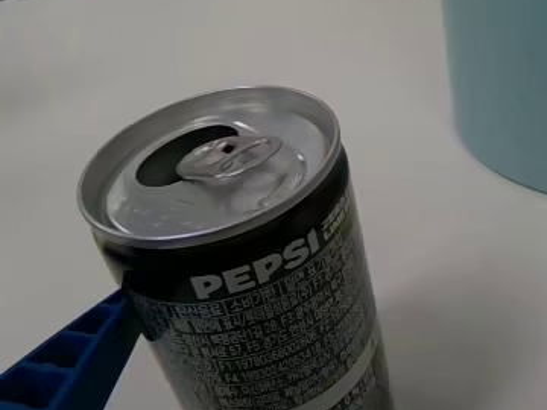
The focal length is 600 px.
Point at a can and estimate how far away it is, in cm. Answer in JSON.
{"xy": [257, 309], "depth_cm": 11.1}
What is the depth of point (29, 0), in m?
0.633
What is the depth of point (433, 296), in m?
0.213
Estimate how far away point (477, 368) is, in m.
0.186
